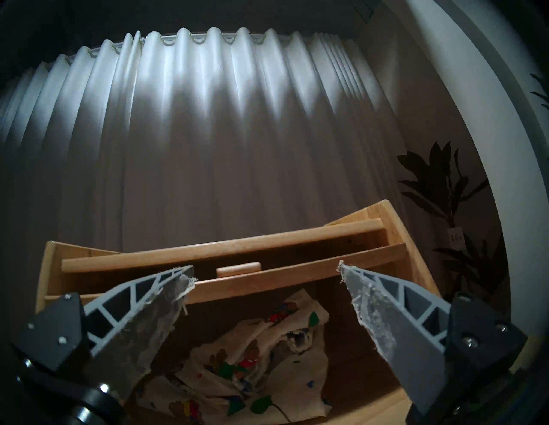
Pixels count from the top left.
The pants at <252, 365> or the surface at <377, 154>, which one's closer?
Answer: It looks like the pants at <252, 365> is nearer.
At what distance from the camera does the surface at <248, 146> appear?
Answer: 1223 mm or so.
I'd like the distance from the camera to the surface at <119, 246>.
Answer: The surface at <119, 246> sits about 911 mm away.
